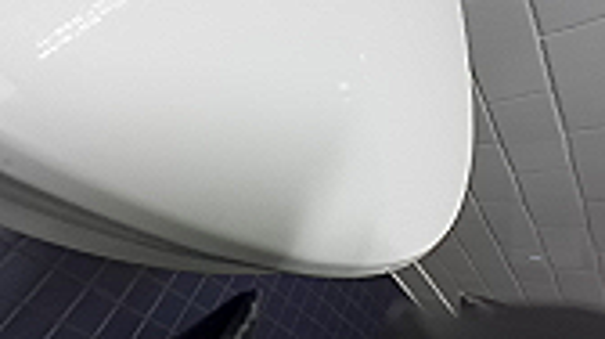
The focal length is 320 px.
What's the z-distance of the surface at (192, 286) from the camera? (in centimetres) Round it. About 56 centimetres.
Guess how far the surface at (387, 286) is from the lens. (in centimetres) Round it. About 100 centimetres.
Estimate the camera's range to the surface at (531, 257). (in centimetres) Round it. About 68 centimetres.
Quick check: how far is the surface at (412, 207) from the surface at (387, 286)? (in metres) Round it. About 0.91 metres.
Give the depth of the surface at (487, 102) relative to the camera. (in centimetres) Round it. About 47 centimetres.
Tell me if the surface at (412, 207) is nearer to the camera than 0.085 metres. No.
